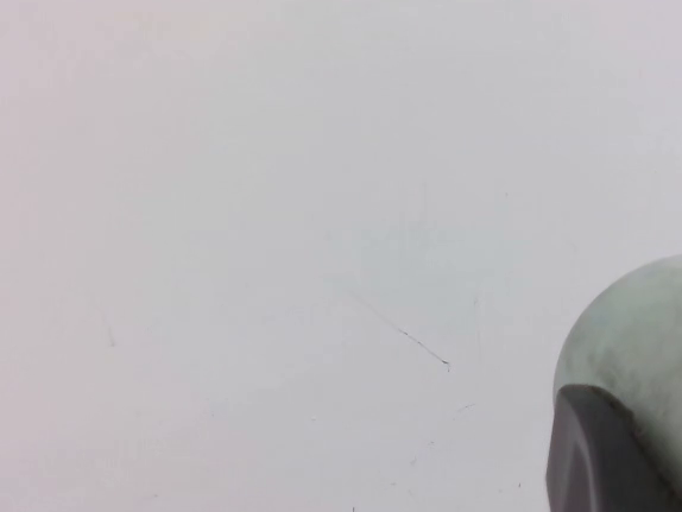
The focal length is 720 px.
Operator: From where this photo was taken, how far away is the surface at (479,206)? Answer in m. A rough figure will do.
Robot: roughly 0.61 m
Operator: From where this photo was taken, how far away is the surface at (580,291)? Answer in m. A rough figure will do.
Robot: roughly 0.67 m
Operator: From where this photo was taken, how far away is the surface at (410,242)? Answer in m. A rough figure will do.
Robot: roughly 0.60 m
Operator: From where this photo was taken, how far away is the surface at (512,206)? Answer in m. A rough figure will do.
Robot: roughly 0.63 m
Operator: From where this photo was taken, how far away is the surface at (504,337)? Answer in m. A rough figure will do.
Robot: roughly 0.64 m
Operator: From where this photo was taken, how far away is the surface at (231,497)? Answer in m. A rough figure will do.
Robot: roughly 0.55 m
